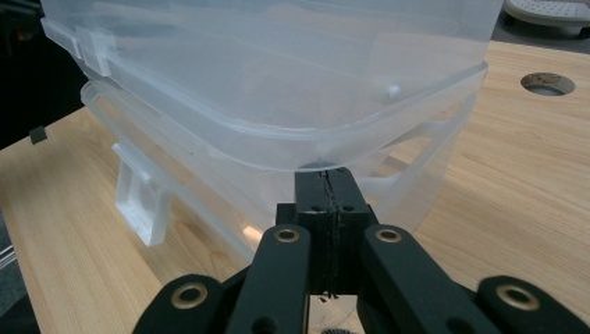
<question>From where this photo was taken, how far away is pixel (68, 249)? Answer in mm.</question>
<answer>Its depth is about 291 mm.</answer>
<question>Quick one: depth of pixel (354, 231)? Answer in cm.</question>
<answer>About 8 cm from the camera.</answer>
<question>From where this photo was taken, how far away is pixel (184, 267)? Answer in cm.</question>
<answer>26 cm or so.</answer>
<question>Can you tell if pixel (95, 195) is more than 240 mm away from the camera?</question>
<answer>Yes</answer>
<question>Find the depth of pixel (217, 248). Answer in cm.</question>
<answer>Pixel (217, 248) sits about 26 cm away.</answer>
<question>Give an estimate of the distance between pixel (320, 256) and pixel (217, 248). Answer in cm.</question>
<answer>Around 20 cm, point to point.</answer>
